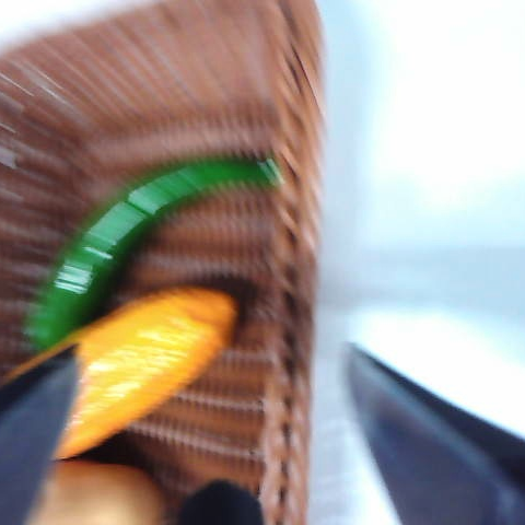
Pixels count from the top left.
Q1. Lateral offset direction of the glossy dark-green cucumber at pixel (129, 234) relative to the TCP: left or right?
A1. left

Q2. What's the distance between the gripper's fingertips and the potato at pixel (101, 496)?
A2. about 7 centimeters

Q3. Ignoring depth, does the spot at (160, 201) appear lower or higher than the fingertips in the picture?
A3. higher

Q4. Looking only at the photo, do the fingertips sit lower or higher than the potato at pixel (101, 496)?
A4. higher

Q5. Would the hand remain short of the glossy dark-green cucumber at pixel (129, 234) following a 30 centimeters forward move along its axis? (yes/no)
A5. no

